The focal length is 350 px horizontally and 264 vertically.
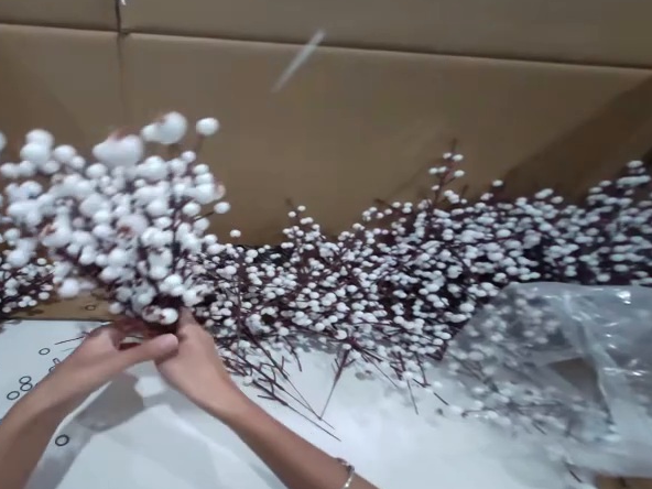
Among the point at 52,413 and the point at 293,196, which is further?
the point at 293,196

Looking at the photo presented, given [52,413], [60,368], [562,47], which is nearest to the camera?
[52,413]

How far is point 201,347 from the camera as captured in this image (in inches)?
10.62

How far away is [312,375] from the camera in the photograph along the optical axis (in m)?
0.462

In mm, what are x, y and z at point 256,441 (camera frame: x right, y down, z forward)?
(-49, 204, 247)

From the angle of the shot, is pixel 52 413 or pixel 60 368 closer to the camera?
pixel 52 413

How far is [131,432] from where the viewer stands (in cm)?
29.8

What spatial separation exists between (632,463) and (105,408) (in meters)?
0.483

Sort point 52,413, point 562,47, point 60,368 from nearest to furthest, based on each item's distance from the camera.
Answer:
point 52,413 → point 60,368 → point 562,47

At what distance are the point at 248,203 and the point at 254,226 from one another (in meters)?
0.057

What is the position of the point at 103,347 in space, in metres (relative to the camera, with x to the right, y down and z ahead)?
(-0.176, 0.110, 0.234)

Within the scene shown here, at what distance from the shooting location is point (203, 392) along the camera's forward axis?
24.3cm

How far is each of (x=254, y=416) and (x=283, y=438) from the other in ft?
0.103

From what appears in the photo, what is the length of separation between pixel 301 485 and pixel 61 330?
1.310 feet

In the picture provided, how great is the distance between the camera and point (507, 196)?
0.724 metres

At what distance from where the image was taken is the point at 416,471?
37.4 cm

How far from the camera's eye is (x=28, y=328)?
1.246 ft

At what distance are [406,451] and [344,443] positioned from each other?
6.7cm

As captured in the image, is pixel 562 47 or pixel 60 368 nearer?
pixel 60 368

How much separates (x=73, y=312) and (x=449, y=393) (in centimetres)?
55.0

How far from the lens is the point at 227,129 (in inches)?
23.39

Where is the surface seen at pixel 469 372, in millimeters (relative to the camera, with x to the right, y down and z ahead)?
(177, 227, 522)

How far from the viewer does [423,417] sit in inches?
17.95
